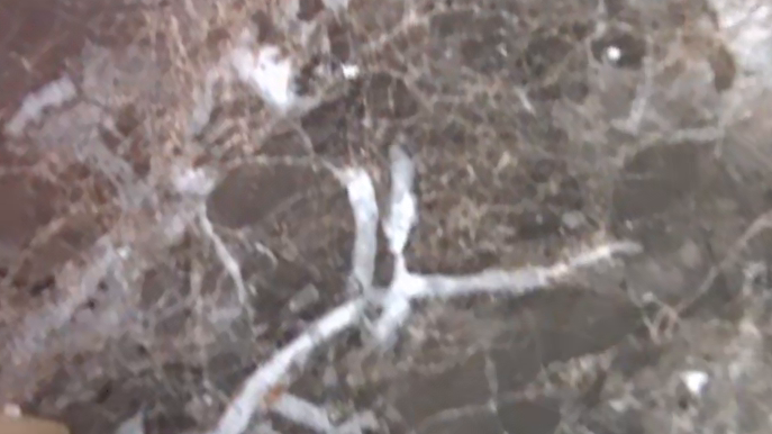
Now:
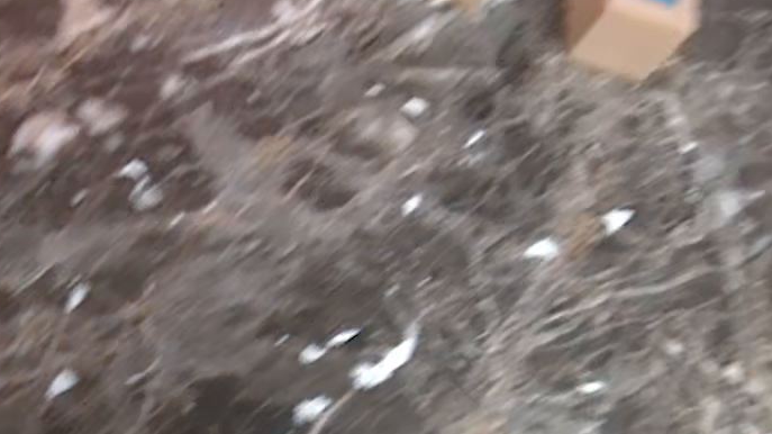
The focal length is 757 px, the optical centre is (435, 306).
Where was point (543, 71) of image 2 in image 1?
out of view
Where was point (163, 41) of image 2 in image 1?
out of view
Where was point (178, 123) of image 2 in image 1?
out of view
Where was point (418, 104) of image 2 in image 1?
out of view
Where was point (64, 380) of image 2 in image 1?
out of view
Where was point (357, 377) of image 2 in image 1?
out of view
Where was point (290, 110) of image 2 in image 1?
out of view
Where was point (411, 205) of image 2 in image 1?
out of view
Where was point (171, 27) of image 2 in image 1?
out of view
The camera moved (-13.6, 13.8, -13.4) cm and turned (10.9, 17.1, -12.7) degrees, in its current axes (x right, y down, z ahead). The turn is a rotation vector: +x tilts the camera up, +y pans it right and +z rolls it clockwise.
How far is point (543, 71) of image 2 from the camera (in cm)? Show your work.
Match in image 1: out of view, so can't triangulate
Estimated depth ≈ 24.2 cm
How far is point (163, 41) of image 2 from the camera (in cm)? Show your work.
Match in image 1: out of view, so can't triangulate
Estimated depth ≈ 20.7 cm
